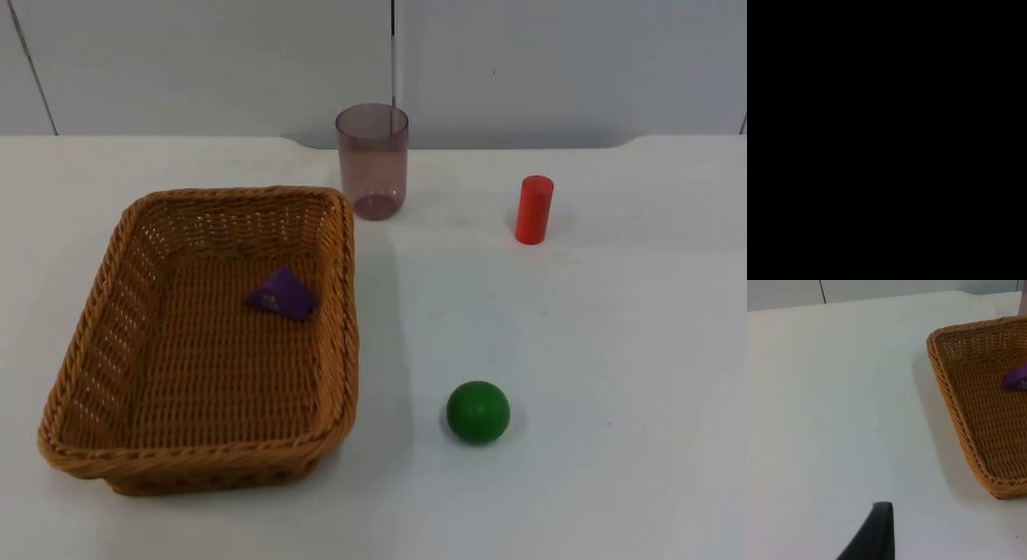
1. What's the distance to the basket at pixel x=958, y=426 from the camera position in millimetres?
442 mm or so.
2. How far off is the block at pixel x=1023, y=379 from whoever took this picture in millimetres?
Roughly 527 mm.
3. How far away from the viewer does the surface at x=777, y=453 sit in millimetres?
Somewhere near 512 mm.
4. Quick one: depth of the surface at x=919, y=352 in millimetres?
I'd estimate 641 mm.
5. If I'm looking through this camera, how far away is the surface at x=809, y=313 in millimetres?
Depth: 759 mm.
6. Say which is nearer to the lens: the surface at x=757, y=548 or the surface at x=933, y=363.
The surface at x=757, y=548, by the look of it.
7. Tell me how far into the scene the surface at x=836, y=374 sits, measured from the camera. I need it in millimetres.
619 mm or so.
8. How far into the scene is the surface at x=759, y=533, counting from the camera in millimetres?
About 433 mm.
